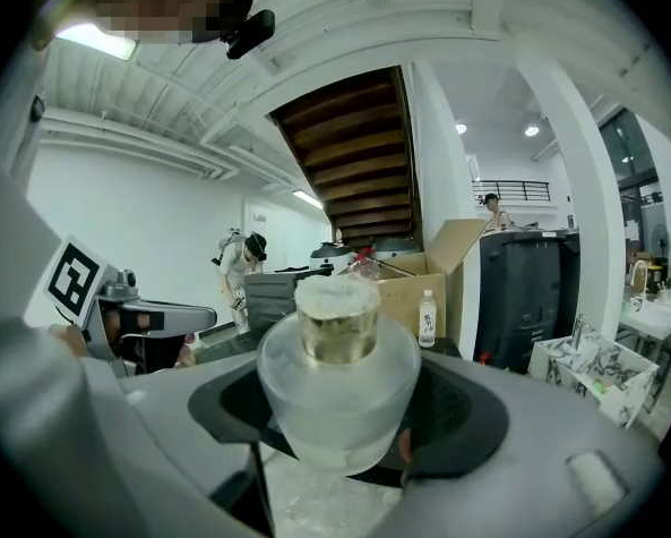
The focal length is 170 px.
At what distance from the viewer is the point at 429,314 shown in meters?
0.584

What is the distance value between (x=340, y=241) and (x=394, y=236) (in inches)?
42.55

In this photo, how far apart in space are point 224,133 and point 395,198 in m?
2.203

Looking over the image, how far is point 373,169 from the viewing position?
1.761m

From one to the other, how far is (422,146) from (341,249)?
1419 millimetres

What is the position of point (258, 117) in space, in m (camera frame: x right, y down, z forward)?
(-0.749, -1.448, 1.242)

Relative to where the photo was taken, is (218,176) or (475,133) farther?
(475,133)

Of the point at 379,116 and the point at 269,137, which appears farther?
the point at 269,137

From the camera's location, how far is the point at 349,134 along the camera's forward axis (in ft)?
4.962

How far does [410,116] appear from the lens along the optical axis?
143.9 centimetres

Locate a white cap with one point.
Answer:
[336, 298]

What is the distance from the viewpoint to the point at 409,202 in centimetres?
205.0

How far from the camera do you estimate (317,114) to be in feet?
4.442

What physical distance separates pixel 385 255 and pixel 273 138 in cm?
179.8

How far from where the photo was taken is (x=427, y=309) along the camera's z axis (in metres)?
0.593

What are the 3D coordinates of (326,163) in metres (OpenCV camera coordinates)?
(-0.113, -1.249, 1.842)

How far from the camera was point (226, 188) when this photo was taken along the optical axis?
7.369 ft

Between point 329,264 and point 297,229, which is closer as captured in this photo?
point 329,264
